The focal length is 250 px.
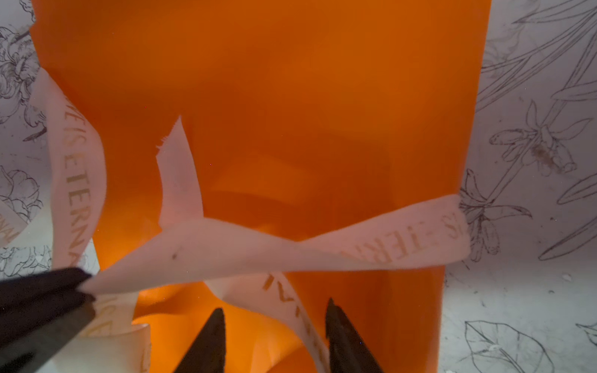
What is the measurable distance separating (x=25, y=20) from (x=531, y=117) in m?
0.40

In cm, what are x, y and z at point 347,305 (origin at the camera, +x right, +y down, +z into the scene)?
(2.5, 5.9, 13.8)

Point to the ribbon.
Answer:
(233, 246)

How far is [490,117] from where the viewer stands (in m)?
0.15

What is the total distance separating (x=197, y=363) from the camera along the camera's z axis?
67mm

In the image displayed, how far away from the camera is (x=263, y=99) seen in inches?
4.65

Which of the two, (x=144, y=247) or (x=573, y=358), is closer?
(x=144, y=247)

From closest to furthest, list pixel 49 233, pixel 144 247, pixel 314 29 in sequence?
pixel 144 247 < pixel 314 29 < pixel 49 233

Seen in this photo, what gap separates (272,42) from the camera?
0.376ft

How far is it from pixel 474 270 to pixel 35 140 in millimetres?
340

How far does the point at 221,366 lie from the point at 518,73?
0.20 meters

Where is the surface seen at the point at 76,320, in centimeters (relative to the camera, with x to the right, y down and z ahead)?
(-5.8, 3.3, 6.1)

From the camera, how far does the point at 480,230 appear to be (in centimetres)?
15.1

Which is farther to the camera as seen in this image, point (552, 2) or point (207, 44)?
point (552, 2)

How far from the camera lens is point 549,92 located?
0.491ft

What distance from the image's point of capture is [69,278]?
6.0cm

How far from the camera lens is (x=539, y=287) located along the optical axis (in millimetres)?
146

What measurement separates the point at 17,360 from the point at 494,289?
7.75 inches
